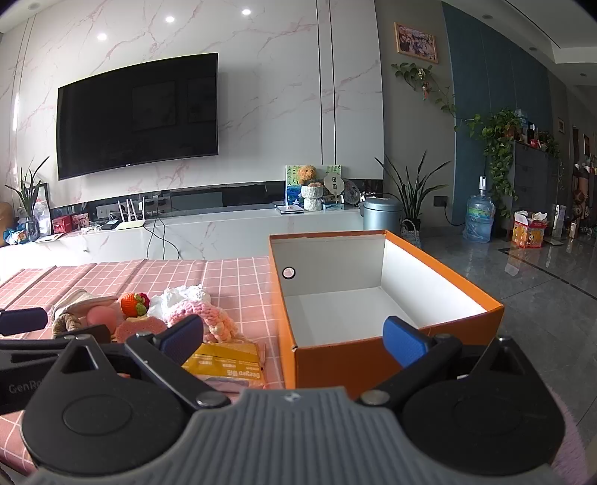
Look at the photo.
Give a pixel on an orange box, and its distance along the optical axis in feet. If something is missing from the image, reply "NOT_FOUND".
373,299, 1.6 ft
